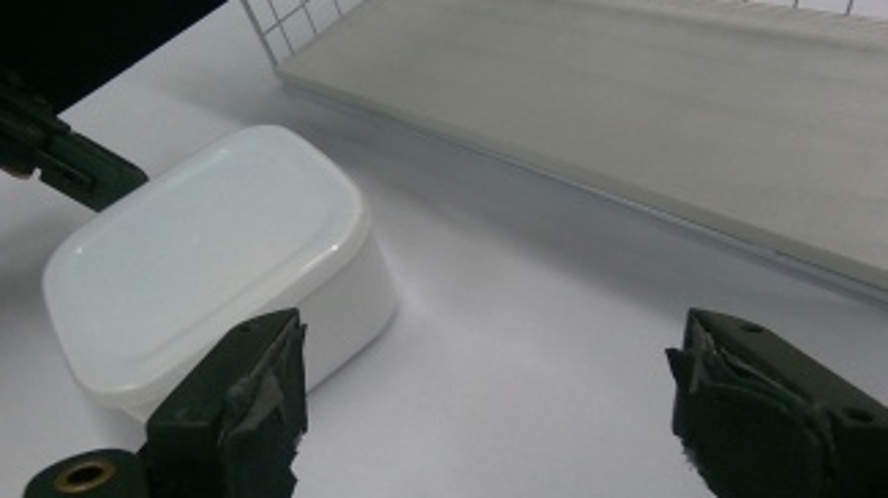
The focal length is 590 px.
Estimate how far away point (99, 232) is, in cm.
25.0
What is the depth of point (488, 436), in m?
0.228
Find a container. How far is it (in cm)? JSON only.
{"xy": [211, 257], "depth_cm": 22.7}
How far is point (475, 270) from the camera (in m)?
0.279
